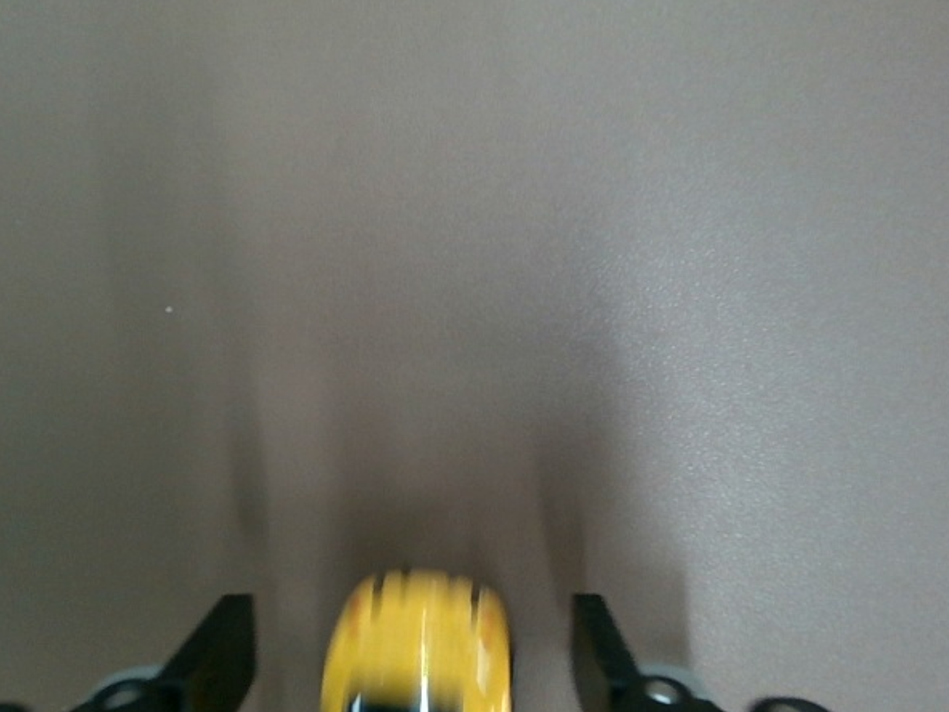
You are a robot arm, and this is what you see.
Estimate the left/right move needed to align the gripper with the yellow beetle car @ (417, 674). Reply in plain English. For the fingers to line up with the yellow beetle car @ (417, 674), the hand should shift 0.3 cm to the right.
